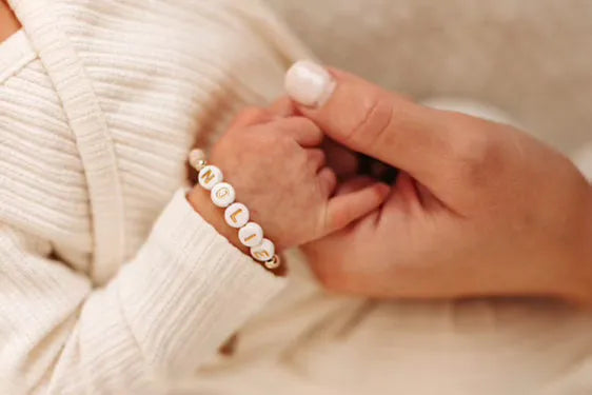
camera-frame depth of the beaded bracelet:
27.2 centimetres.
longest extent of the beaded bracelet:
4.0 centimetres.
